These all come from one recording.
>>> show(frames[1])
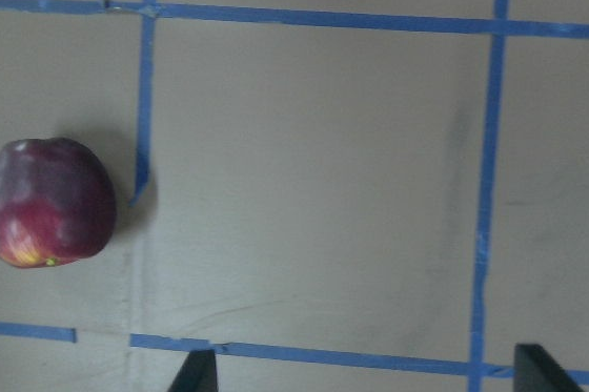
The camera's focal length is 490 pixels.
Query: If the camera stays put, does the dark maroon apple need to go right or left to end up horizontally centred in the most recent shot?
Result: Right.
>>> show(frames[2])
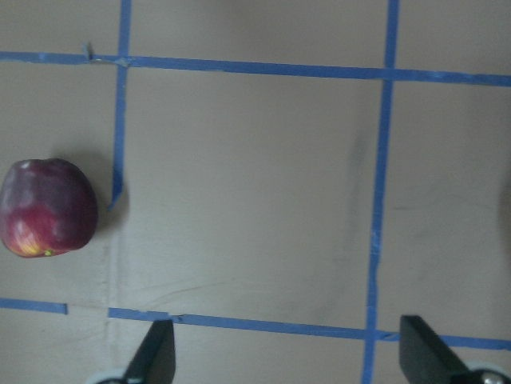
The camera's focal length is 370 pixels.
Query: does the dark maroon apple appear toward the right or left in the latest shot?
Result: Left.
